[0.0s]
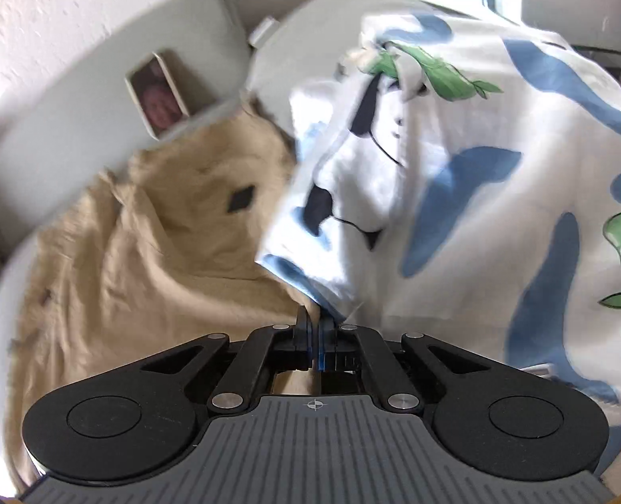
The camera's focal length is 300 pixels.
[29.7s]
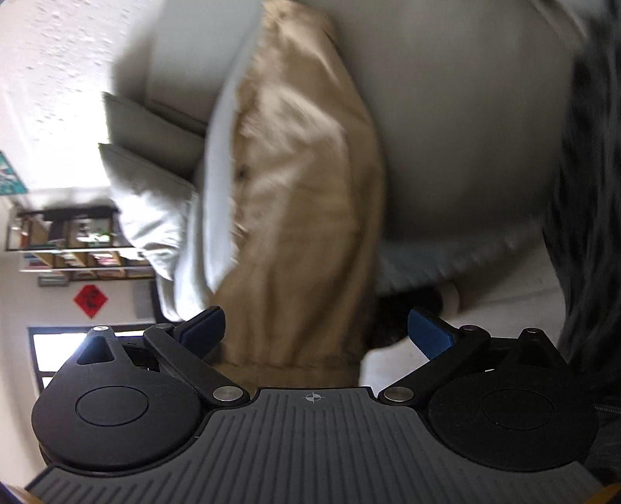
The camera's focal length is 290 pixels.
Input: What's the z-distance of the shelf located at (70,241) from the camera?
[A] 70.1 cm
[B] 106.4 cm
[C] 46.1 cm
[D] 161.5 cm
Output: [D] 161.5 cm
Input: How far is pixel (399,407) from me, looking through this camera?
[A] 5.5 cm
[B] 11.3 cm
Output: [A] 5.5 cm
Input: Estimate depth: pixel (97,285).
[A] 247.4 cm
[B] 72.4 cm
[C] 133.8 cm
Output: [A] 247.4 cm
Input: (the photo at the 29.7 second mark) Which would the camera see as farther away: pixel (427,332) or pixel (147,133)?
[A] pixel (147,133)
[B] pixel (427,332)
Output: [A] pixel (147,133)
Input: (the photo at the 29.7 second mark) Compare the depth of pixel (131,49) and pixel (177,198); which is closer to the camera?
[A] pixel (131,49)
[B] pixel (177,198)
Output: [A] pixel (131,49)
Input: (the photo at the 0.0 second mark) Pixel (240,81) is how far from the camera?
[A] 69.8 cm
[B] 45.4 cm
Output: [B] 45.4 cm
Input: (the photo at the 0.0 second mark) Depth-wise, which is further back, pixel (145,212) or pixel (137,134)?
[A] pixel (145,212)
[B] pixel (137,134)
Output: [B] pixel (137,134)
